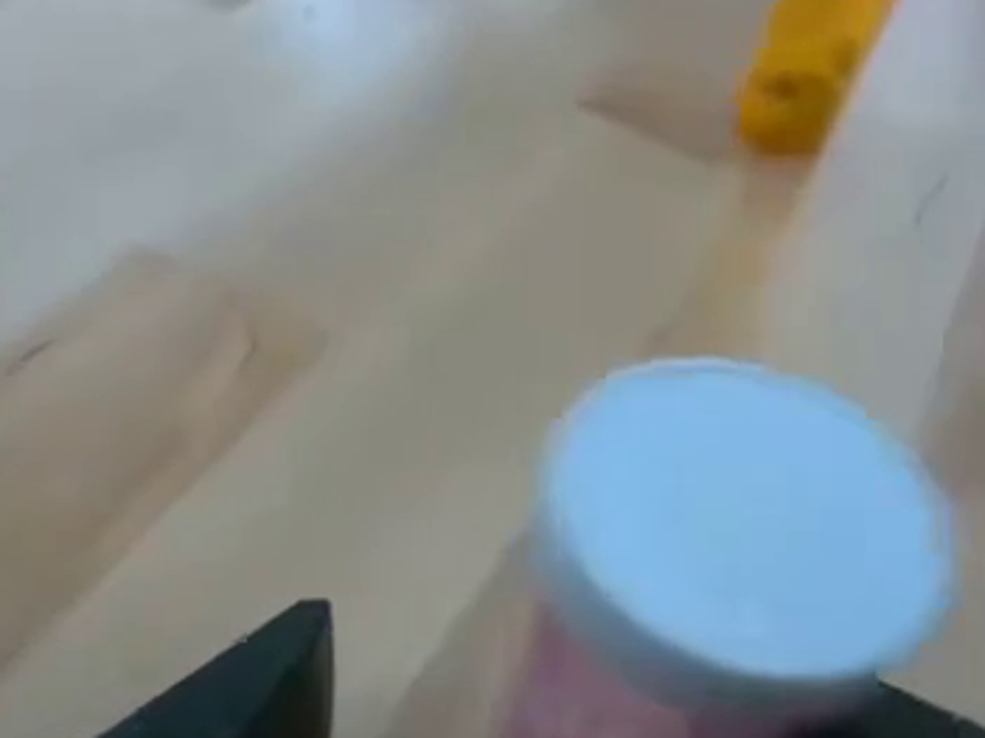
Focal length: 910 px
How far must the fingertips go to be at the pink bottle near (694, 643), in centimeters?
5.3
